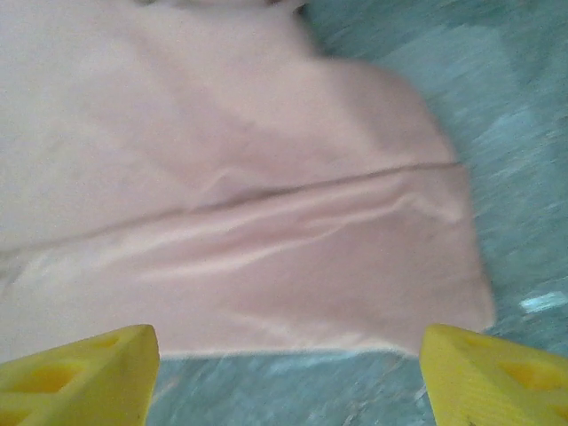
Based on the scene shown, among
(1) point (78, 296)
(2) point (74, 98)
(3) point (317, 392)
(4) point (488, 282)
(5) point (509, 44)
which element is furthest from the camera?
(1) point (78, 296)

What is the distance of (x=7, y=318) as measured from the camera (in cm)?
36.4

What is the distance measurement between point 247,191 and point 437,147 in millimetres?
125

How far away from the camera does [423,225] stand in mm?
209

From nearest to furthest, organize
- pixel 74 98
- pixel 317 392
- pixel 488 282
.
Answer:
pixel 488 282
pixel 317 392
pixel 74 98

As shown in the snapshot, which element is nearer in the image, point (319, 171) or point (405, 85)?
point (405, 85)

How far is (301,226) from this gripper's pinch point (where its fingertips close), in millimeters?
142

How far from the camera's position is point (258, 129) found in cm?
23.3

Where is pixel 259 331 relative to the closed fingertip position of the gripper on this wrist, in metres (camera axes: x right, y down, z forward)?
(-0.021, 0.056, 0.166)

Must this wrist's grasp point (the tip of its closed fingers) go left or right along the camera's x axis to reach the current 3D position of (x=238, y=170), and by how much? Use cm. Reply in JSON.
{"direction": "left", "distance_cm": 3.5}

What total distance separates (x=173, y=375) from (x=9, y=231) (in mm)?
218

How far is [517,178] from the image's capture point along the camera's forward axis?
7.41 inches

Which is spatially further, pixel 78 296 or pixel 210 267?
pixel 78 296

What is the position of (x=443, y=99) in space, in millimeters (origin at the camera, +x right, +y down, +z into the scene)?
(87, -62, 194)

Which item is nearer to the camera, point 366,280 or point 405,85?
point 405,85

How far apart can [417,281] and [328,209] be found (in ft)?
0.234

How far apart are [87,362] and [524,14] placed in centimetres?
23.2

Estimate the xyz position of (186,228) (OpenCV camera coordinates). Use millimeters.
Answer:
(-77, 14, 265)

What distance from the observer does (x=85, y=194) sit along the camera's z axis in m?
0.296

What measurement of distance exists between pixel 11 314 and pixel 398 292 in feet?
1.285

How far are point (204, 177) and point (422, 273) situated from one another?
0.533ft

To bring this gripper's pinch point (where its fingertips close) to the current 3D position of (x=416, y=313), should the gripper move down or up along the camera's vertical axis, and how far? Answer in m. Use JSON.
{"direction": "down", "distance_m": 0.031}

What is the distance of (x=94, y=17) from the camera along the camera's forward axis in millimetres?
262

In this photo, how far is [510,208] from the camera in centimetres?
19.2

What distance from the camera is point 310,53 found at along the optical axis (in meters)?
0.213

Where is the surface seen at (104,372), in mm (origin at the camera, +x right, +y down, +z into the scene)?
(-37, 32, 69)

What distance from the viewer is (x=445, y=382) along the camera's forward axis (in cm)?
8.1
